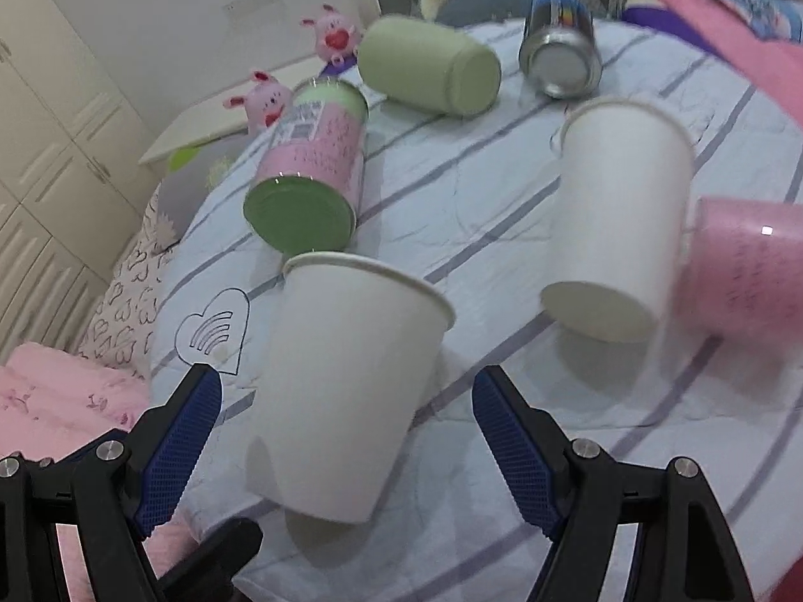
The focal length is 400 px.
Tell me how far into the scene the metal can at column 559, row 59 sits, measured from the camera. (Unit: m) 0.220 m
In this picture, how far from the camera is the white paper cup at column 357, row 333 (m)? 0.125 m
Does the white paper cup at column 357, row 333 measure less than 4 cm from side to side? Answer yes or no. no
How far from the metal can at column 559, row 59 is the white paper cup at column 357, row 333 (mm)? 243 mm
